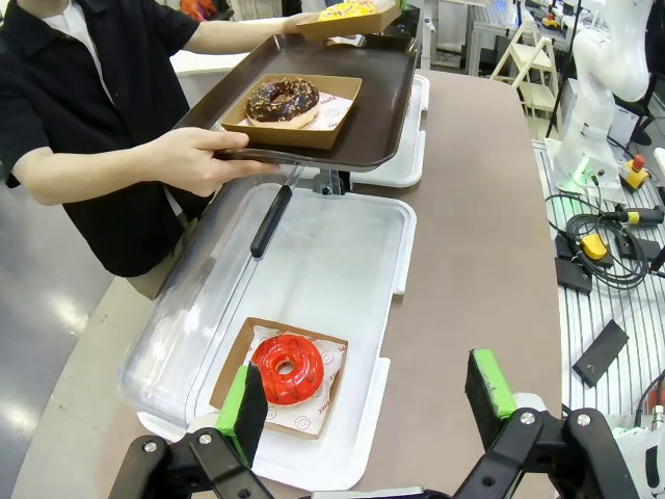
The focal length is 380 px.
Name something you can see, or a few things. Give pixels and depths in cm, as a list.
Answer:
- red donut (287, 369): 45.4 cm

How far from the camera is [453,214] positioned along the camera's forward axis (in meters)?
0.625

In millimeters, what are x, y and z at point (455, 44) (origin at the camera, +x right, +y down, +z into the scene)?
(1116, -1889, 2910)

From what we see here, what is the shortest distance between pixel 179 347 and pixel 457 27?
3.428 meters

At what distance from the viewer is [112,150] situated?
21.28 inches

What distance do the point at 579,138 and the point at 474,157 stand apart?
1.153 feet

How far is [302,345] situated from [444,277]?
238 mm

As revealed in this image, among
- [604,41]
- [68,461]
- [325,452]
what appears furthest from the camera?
[68,461]

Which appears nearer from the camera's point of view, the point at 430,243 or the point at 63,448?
the point at 430,243

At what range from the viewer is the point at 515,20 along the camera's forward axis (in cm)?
172.3

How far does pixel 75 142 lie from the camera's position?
486 millimetres

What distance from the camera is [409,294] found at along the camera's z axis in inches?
21.10

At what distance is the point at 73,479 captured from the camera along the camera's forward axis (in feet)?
3.501

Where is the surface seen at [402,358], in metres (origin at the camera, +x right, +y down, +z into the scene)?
(0.094, 0.136, 0.478)

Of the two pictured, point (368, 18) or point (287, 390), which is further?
point (368, 18)

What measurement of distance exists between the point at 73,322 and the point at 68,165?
5.125 ft

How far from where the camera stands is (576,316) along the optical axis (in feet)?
2.092

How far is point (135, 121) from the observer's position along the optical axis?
578 mm
